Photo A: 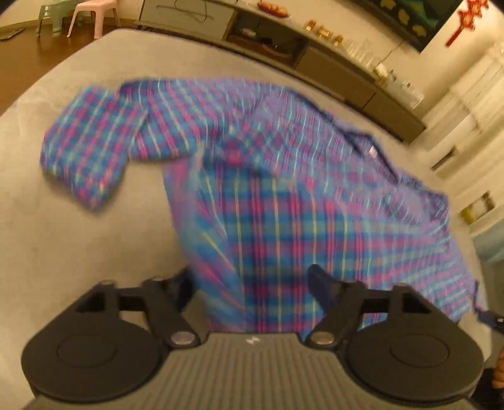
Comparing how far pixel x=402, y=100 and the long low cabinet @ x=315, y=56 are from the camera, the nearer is the long low cabinet @ x=315, y=56.
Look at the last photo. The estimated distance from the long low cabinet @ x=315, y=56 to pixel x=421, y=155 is 1.26 m.
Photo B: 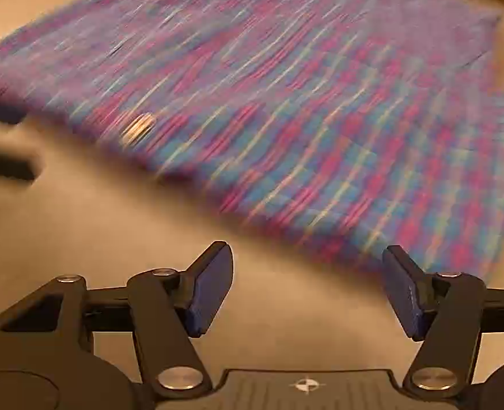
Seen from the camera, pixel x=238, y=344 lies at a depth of 0.17 m.
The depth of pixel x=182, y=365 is 0.06 m.
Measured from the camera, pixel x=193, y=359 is 0.07 m away.
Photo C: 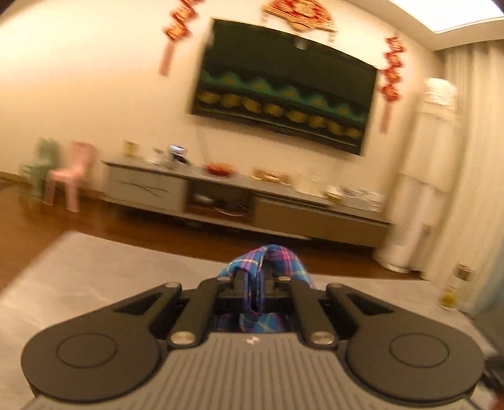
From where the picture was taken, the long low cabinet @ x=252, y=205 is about 1.63 m away.
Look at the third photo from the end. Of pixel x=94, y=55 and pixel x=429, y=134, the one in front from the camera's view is pixel x=94, y=55.
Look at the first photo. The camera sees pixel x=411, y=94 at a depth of 1.50 m.
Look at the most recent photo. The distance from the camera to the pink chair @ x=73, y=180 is 1.55 m.
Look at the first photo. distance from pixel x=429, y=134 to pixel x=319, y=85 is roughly 1.09 m
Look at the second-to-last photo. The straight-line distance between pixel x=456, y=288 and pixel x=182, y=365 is 0.06 m.
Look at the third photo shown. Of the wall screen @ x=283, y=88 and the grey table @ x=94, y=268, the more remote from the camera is the wall screen.
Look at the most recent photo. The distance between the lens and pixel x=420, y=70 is 1.64 m.
